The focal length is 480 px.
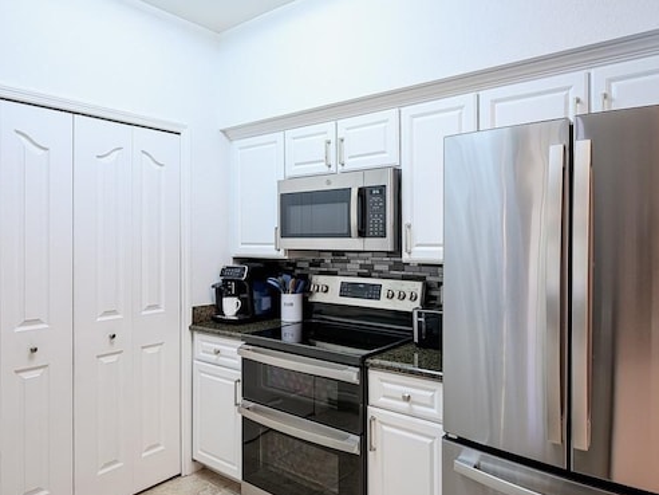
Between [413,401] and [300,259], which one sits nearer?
[413,401]

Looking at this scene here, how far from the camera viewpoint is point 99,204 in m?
2.44

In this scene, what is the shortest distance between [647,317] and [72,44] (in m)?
2.64

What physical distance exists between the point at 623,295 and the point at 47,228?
2.35 meters

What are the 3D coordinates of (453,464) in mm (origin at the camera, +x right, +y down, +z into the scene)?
(428, 751, 1655)

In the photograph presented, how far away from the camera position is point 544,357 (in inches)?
55.8

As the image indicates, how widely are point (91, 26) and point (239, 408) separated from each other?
209 cm

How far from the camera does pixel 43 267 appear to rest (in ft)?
7.33

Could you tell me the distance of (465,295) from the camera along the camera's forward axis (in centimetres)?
161

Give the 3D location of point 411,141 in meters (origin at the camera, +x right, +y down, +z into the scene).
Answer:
(0.39, -0.50, 2.22)

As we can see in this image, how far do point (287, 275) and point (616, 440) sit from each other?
2.02 m

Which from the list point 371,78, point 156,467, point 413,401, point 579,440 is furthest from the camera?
point 156,467

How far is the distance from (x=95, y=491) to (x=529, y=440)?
7.07ft

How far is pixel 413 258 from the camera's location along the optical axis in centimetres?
222

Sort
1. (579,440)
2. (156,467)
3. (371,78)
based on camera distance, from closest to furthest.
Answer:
(579,440) → (371,78) → (156,467)

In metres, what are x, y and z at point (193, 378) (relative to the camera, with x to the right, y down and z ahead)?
(-0.82, 0.79, 2.85)

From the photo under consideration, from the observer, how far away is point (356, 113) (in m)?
2.44

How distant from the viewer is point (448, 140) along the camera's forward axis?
165 centimetres

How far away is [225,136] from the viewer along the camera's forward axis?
3085 millimetres

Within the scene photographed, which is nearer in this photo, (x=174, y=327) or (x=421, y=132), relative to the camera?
(x=421, y=132)

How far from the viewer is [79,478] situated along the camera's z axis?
2.37 metres

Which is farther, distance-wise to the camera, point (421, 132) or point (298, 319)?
point (298, 319)

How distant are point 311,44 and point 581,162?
169 centimetres
